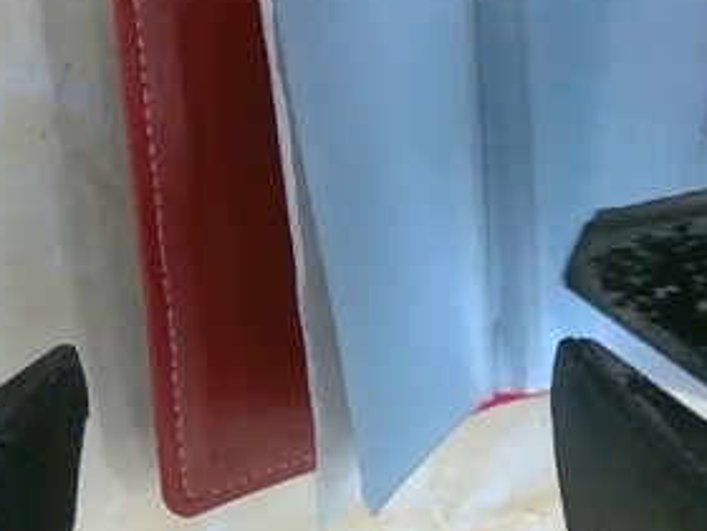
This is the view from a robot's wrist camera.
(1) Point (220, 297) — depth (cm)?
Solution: around 21.4 cm
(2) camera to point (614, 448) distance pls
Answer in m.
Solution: around 0.121 m
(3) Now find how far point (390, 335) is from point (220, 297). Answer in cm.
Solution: around 3.4 cm
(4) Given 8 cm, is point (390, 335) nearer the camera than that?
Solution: no
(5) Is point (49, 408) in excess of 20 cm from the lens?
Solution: no
